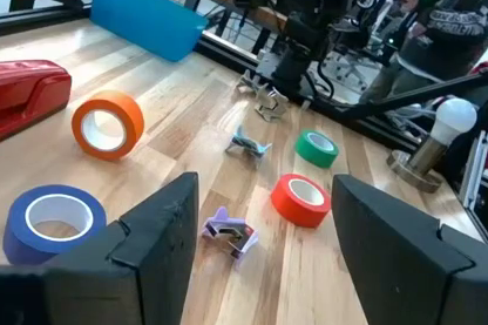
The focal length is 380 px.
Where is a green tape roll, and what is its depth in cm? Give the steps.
Position in the image: (317, 149)
Edges: (299, 137), (333, 159)
Apparent span = sqrt((333 - 299)^2 + (159 - 137)^2) = 40 px
Real span: about 5.9 cm
Depth = focal length * real span / apparent span = 380 * 5.9 / 40 = 56.0 cm
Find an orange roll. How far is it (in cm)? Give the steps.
Position in the image: (106, 144)
Edges: (83, 150), (133, 100)
Apparent span = sqrt((133 - 83)^2 + (150 - 100)^2) = 71 px
Real span: about 6.8 cm
Depth = focal length * real span / apparent span = 380 * 6.8 / 71 = 36.4 cm
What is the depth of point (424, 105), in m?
0.817
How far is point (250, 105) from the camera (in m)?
0.649
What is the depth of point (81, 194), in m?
0.280
